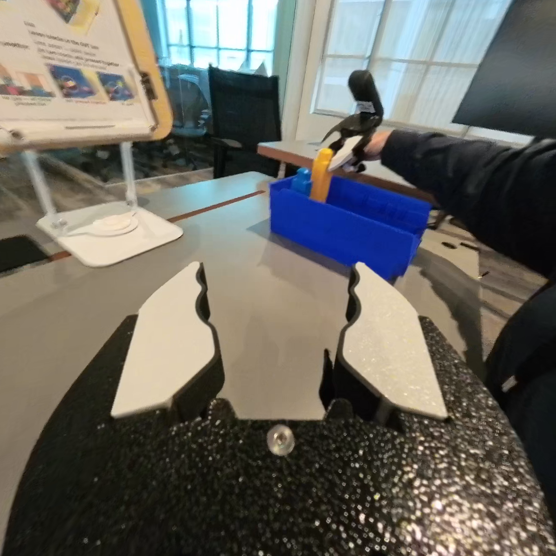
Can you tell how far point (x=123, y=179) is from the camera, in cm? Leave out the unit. 248.9
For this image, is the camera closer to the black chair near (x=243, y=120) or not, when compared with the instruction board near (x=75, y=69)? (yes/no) No
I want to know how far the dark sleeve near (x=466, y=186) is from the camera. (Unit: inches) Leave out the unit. 16.0
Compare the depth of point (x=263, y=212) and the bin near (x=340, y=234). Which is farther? point (x=263, y=212)
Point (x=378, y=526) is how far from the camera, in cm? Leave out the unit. 3.9
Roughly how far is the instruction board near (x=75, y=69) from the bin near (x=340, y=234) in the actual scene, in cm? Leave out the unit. 45.7
